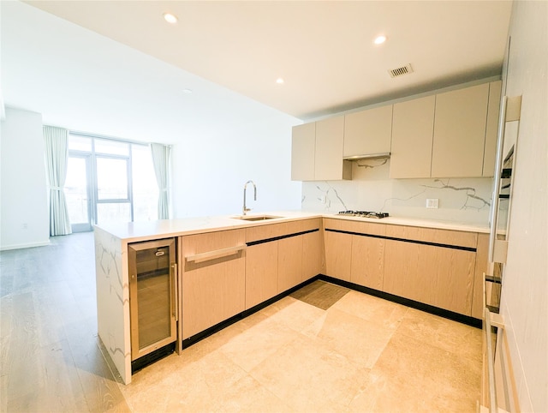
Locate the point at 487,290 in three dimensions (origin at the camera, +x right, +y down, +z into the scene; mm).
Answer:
(1233, 487, 1316)

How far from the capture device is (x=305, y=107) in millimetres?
3434

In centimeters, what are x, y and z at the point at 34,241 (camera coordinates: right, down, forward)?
(-514, 74, 489)

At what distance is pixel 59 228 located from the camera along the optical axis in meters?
5.94

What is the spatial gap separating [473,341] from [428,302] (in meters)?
0.47

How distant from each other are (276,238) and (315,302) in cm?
87

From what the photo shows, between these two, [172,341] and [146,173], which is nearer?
[172,341]

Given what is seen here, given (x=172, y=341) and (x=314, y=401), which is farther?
(x=172, y=341)

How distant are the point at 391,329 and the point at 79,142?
8262mm

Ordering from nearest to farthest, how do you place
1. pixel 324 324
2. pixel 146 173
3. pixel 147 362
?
pixel 147 362, pixel 324 324, pixel 146 173

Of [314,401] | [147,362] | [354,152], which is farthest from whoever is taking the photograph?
[354,152]

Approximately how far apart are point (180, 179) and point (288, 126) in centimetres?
473

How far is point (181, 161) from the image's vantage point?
7.51 meters

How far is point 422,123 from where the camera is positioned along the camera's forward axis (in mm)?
2561

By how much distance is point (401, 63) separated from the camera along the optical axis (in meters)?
2.24

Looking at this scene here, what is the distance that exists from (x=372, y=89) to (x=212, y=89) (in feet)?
7.48

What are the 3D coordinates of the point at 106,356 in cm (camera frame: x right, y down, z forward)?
(-128, 114, 174)

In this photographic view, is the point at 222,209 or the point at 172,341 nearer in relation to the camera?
the point at 172,341

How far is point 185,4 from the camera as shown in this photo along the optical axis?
1.58 meters

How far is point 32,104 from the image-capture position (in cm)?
426

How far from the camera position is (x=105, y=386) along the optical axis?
147cm

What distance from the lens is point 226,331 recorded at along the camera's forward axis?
2066mm

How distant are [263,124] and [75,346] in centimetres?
437
